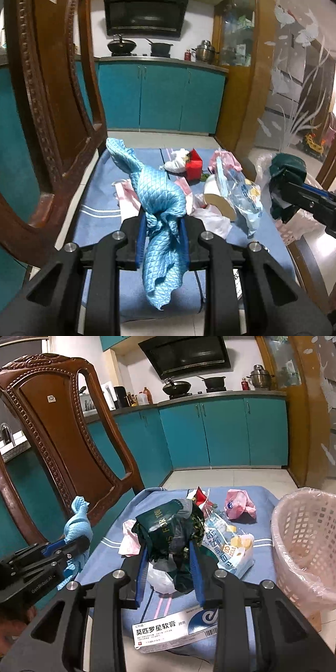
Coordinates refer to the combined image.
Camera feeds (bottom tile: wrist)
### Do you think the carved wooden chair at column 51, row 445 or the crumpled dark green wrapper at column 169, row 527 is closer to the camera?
the crumpled dark green wrapper

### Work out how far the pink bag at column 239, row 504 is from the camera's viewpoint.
0.308 m

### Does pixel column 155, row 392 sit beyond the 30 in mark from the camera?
yep

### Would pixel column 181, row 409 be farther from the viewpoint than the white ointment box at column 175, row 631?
yep

